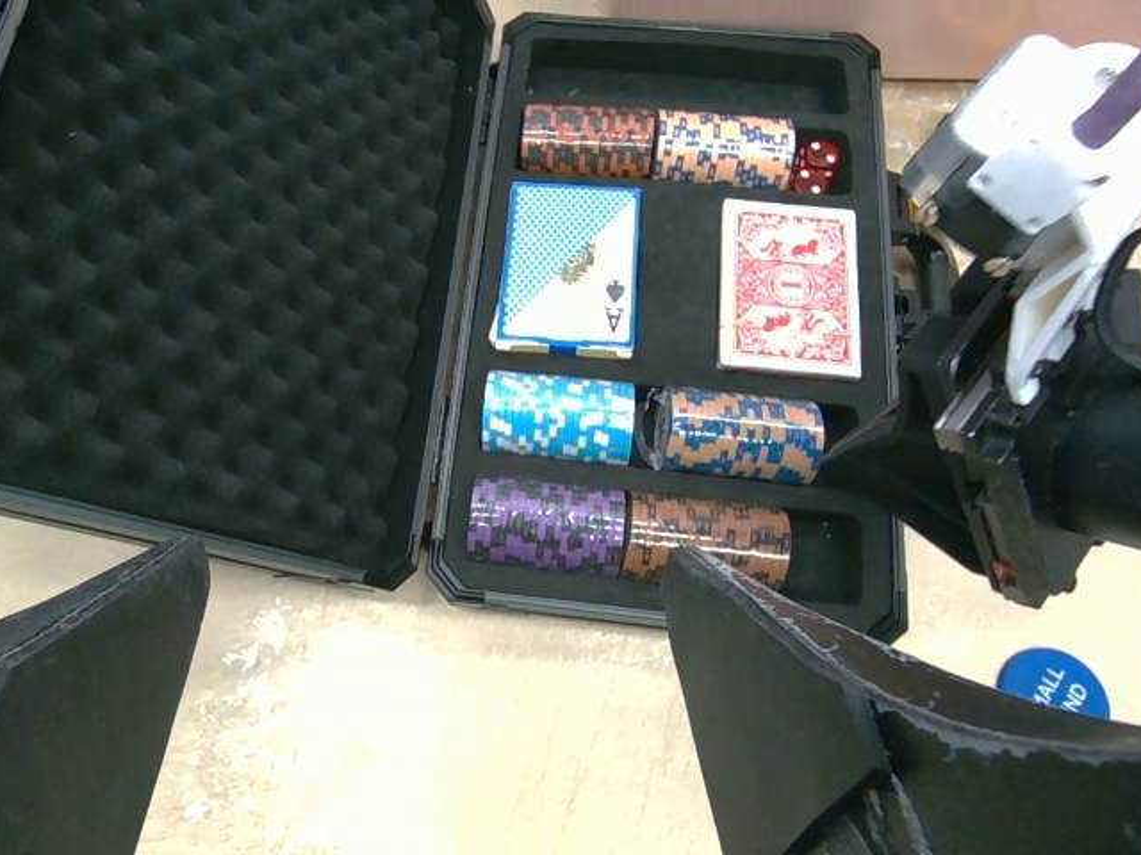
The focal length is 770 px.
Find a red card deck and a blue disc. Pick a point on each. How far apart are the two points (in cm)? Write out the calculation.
Red card deck: pixel (790, 293), depth ≈ 36.8 cm
Blue disc: pixel (1042, 675), depth ≈ 36.3 cm
Offset in the image plane ≈ 21.9 cm
Depth offset = 36.8 - 36.3 = 0.5 cm
Distance = √(offset in the image plane² + depth offset²) = √(21.9² + 0.5²) = 21.9 cm
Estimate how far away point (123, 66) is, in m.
0.299
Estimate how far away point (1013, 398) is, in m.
0.201
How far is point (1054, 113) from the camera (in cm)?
17.3
